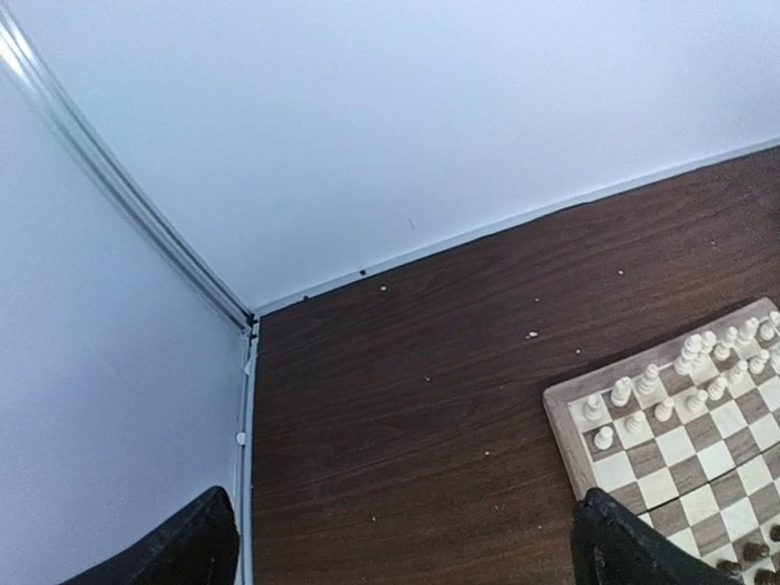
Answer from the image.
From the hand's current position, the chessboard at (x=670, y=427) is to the right.
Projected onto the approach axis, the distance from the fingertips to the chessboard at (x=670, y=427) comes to 6.7 inches.
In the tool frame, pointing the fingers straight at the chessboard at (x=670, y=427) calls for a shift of 9.4 inches to the right and 5.4 inches down.
